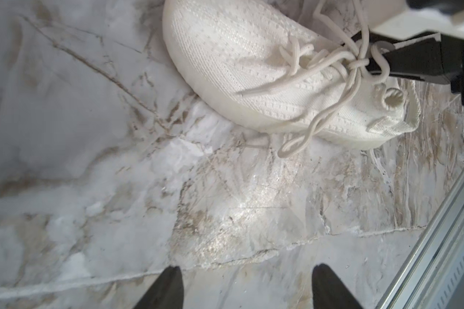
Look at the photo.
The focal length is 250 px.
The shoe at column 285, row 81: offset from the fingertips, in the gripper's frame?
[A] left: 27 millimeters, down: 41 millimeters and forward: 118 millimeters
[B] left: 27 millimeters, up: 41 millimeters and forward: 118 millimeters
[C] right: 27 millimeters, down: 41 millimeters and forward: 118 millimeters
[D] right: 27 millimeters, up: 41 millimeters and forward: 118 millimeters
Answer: D
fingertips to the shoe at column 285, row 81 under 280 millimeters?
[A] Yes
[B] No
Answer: A
